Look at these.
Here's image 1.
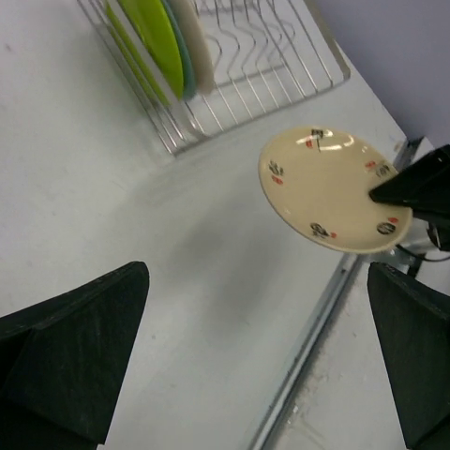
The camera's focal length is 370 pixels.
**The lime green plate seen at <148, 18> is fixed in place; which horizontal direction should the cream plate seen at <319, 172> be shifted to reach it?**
left

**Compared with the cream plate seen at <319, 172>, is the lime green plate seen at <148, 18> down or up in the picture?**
up

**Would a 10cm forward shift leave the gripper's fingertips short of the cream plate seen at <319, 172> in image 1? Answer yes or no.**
Yes

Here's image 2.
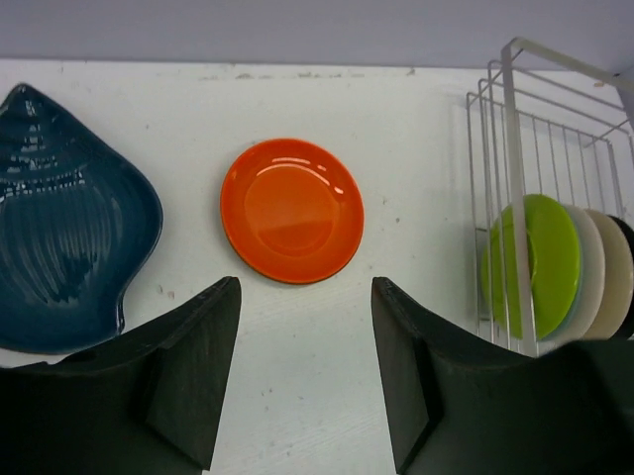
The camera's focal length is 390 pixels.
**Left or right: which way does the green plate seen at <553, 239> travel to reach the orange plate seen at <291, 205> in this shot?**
left

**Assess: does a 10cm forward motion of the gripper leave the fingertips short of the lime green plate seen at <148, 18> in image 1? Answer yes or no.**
Yes

